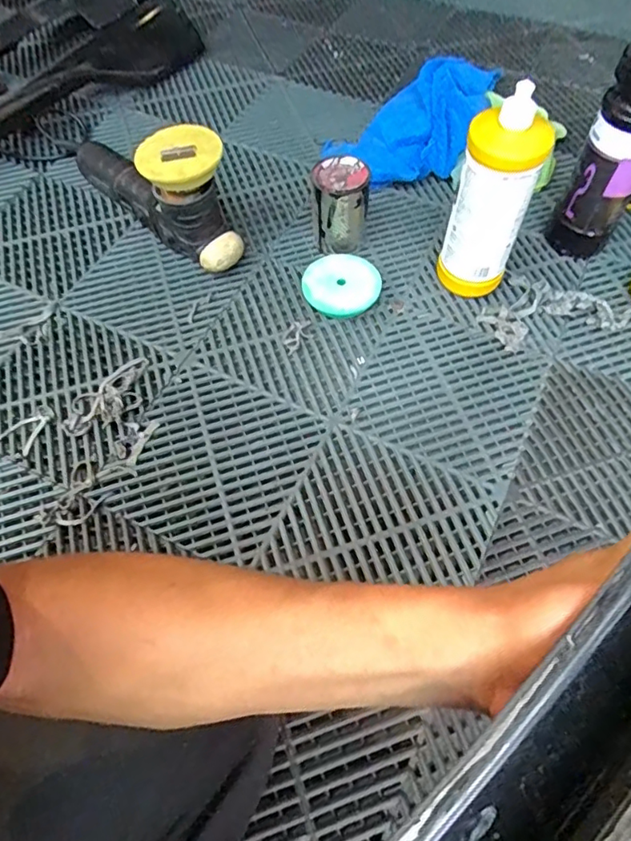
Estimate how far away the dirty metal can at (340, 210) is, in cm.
72.4
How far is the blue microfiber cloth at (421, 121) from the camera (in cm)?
83.4
